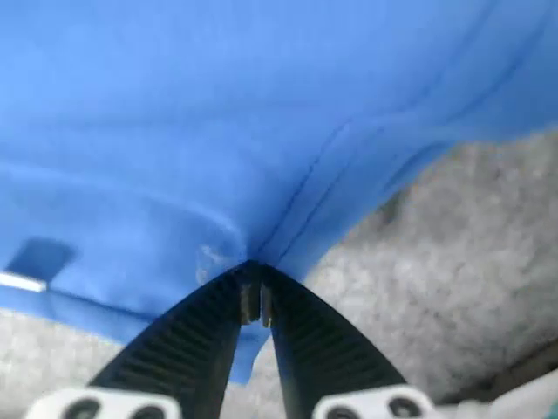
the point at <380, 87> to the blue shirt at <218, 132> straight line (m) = 0.04
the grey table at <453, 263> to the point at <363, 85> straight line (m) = 0.07
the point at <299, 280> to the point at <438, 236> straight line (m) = 0.05
